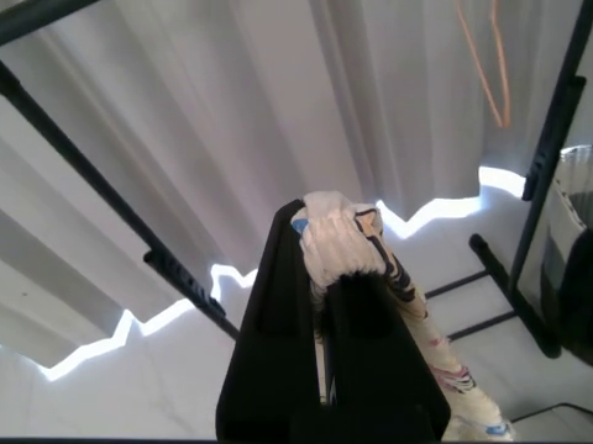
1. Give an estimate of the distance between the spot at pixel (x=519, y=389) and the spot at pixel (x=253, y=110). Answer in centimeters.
97.2
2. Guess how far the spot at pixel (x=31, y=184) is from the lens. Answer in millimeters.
923
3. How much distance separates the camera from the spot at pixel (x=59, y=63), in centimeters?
78.3
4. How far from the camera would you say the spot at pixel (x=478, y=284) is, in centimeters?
122.6
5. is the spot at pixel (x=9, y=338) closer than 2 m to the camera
Yes
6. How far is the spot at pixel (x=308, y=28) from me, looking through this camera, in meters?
0.864
